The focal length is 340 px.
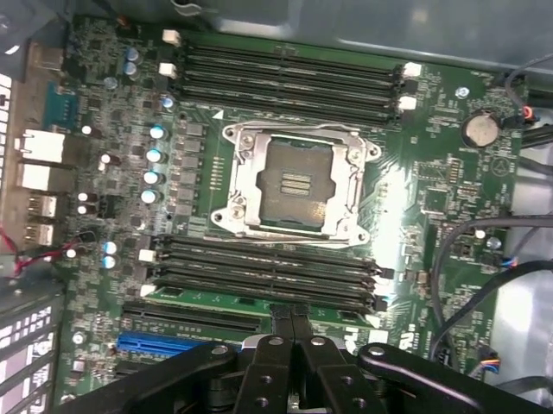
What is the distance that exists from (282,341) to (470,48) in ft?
0.665

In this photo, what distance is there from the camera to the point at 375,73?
8.51 inches

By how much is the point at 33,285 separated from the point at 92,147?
0.309 ft

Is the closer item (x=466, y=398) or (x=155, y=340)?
(x=466, y=398)

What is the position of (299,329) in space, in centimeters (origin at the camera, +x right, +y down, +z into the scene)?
(0.9, 4.4, 12.8)

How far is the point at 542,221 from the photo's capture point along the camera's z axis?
181mm

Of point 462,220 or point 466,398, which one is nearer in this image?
point 466,398

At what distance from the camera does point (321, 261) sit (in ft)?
0.727

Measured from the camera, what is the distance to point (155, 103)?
22.2cm

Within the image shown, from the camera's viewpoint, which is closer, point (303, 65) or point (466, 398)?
point (466, 398)

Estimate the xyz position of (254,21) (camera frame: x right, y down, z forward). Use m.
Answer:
(-0.013, -0.118, 0.210)

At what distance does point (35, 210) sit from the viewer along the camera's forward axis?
208mm

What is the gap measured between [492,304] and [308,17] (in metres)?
0.215

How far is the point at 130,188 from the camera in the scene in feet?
0.732

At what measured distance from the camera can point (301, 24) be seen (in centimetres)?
20.5

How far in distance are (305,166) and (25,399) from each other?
22.2 cm

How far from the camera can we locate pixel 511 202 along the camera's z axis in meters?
0.223

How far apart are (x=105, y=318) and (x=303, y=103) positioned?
19.3 cm

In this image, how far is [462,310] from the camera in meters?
0.218

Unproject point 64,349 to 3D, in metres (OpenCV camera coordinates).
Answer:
(-0.142, 0.094, 0.227)

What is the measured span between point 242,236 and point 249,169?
0.043 m
